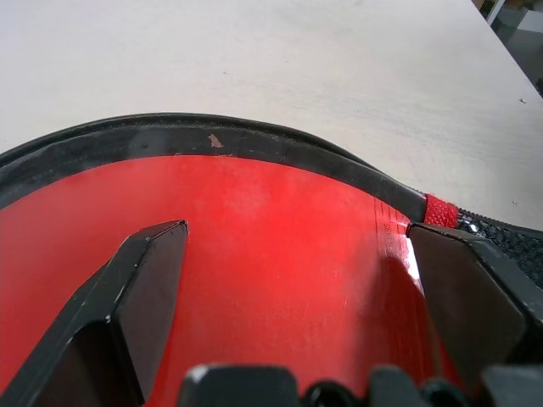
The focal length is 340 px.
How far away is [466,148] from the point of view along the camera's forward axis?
0.575 feet

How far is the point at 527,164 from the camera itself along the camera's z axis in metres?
0.170

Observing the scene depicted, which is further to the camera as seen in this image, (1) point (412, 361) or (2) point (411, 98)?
(2) point (411, 98)

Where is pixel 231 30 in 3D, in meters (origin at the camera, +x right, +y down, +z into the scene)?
(-0.030, -0.130, 0.247)

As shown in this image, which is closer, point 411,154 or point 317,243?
point 317,243

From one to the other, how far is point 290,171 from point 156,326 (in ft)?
0.245

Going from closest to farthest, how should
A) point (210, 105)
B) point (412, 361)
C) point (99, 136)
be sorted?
point (412, 361) → point (99, 136) → point (210, 105)

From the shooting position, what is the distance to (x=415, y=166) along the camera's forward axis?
0.534 feet

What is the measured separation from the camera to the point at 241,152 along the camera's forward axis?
0.132 m

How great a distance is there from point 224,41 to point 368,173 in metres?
0.165

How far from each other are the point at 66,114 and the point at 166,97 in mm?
49

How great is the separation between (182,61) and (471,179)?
178mm

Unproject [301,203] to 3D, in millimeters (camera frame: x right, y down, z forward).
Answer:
(11, -1, 120)

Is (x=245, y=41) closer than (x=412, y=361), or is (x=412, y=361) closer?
(x=412, y=361)

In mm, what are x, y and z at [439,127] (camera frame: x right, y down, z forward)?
(95, -44, 187)

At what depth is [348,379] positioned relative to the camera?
8.7 centimetres

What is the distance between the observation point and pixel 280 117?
0.591ft

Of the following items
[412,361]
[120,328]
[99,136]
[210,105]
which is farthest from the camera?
[210,105]

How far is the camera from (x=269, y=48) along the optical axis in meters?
0.234

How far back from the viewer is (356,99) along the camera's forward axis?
200mm

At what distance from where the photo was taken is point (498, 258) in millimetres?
70

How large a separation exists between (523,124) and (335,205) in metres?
0.156

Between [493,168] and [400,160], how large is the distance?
0.047m
